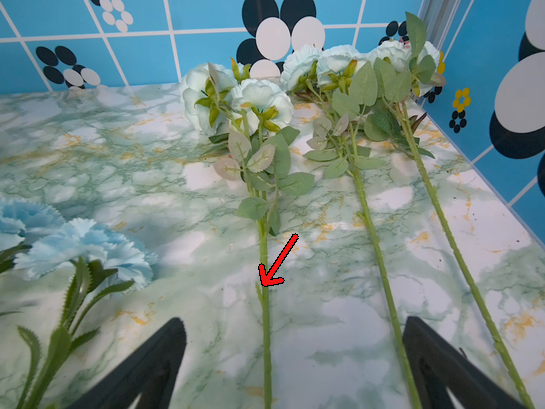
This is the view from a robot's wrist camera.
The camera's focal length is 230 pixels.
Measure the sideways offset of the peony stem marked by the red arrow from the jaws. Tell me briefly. From here, 0.7 inches to the left.
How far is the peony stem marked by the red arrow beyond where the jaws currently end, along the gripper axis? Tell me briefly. 2.5 inches along the approach axis.
